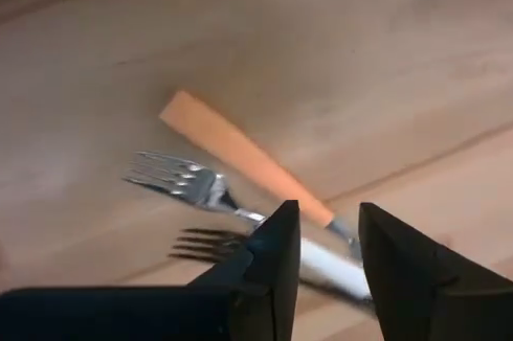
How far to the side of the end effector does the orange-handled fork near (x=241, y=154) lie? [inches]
left 1.6 in
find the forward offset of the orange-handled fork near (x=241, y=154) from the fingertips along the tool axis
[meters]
0.074 m
